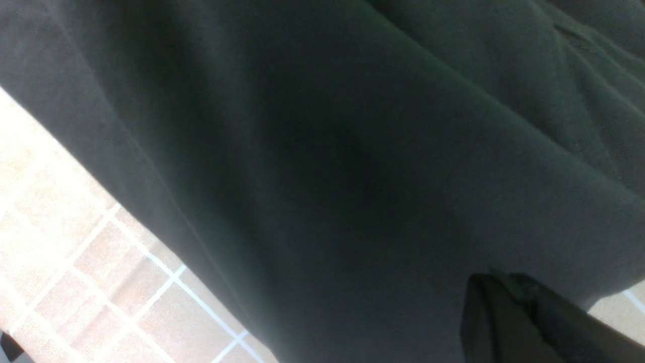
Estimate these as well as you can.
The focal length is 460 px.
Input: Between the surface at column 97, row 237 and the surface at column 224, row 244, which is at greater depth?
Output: the surface at column 97, row 237
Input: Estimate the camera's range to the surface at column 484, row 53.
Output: ~20.2 cm
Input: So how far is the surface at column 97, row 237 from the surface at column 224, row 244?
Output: ~8.9 cm
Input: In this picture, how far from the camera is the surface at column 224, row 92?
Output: ~21.2 cm
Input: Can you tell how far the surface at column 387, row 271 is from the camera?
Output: ~21.3 cm
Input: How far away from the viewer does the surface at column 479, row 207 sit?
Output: ~20.3 cm
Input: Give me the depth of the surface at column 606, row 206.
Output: ~19.4 cm
